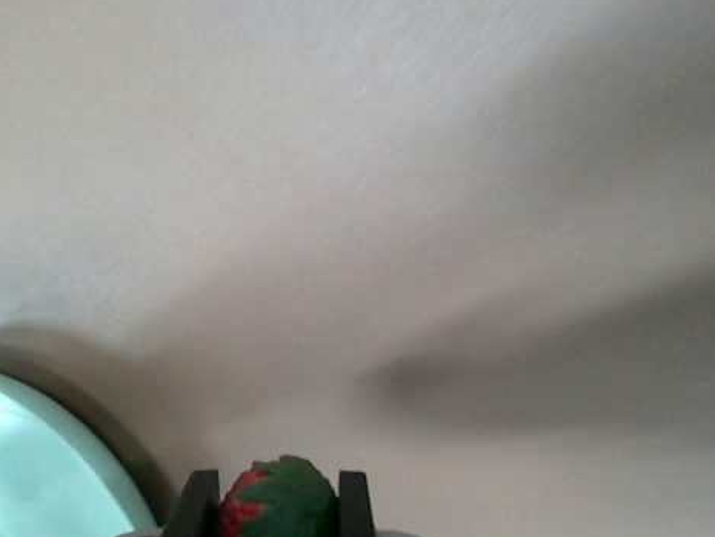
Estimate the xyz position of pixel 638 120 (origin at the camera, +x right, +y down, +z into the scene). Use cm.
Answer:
(7.2, -3.8, 15.9)

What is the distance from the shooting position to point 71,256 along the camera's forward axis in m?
0.25

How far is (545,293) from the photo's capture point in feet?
0.60

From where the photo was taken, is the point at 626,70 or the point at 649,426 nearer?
the point at 626,70

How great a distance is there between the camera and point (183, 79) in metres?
0.20

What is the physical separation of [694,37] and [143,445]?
0.875 feet

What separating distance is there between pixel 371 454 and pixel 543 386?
73 millimetres

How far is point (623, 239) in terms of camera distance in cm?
17.0

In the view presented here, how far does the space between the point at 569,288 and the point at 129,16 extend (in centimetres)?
17.2

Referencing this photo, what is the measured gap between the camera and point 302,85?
0.19m

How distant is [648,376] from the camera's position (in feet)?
0.59

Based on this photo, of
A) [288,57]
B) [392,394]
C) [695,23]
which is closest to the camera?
[695,23]

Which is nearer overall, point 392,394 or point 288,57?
point 288,57

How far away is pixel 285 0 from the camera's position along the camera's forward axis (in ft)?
0.60

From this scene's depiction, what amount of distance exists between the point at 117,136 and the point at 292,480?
0.497ft

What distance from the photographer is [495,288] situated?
189mm

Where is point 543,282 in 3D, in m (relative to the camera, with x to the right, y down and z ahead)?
(0.056, 0.004, 0.182)

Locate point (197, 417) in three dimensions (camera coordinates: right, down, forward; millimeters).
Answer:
(-71, 66, 258)

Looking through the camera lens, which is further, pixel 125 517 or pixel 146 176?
pixel 125 517

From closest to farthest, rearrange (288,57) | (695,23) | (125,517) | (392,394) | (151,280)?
(695,23), (288,57), (392,394), (151,280), (125,517)

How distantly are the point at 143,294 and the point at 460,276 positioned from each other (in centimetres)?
13.5

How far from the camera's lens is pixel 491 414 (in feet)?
0.67

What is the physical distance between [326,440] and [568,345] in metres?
0.10
